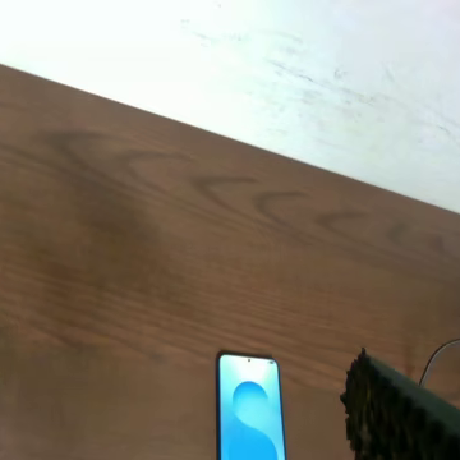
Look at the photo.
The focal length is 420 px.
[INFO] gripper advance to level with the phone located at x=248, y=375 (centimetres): 27.0
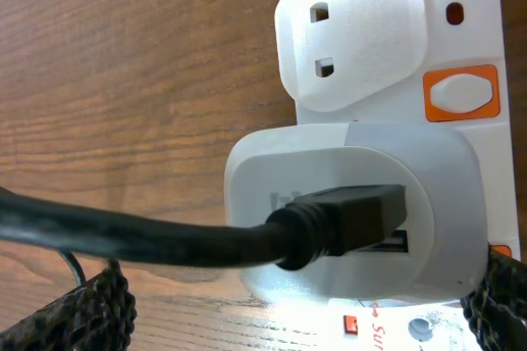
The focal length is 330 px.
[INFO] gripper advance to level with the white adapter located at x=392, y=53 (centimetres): 3.2
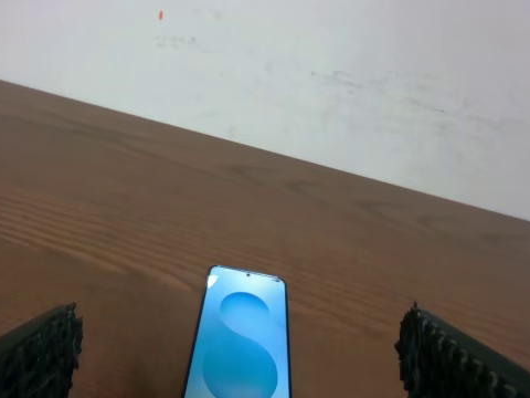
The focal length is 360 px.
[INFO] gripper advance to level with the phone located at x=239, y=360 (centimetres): 11.3
